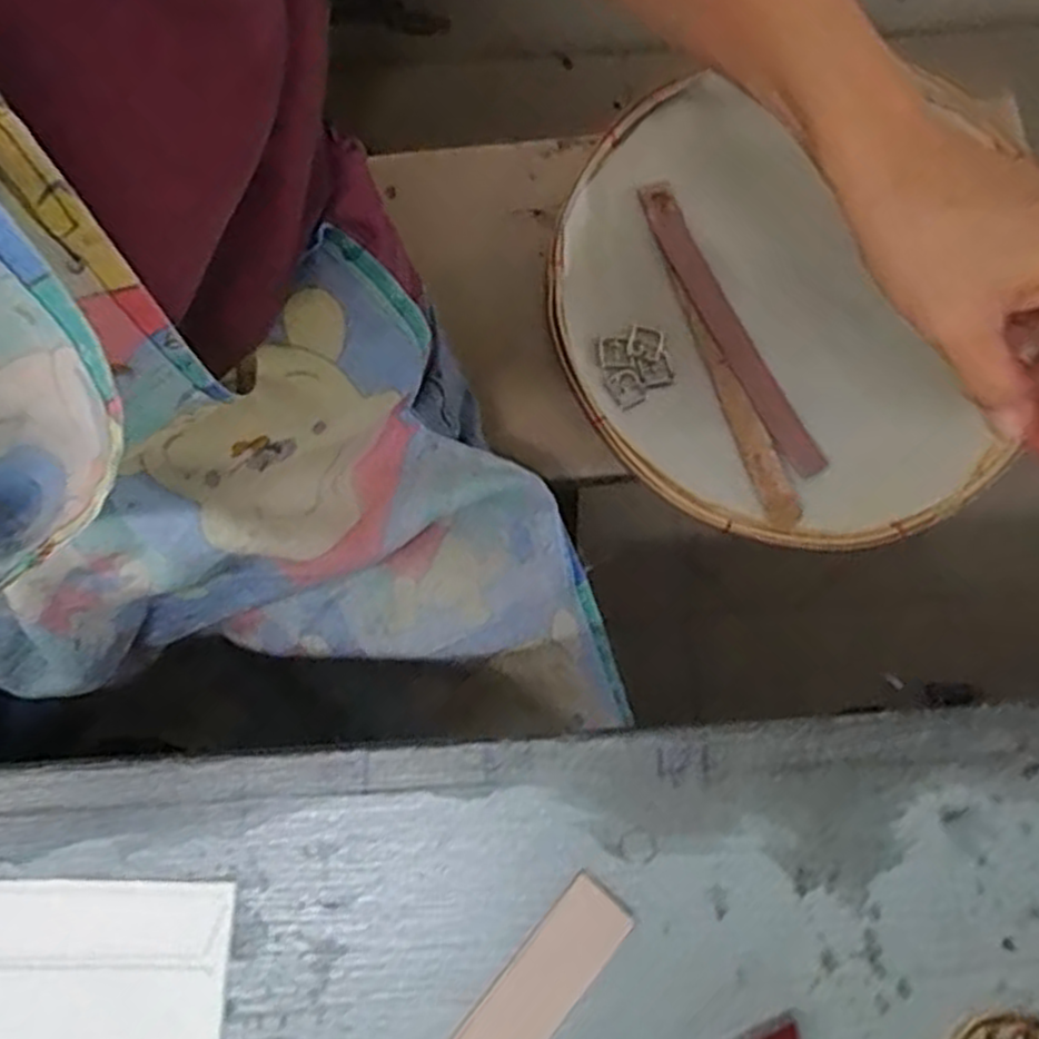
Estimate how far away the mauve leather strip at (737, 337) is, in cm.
59.1
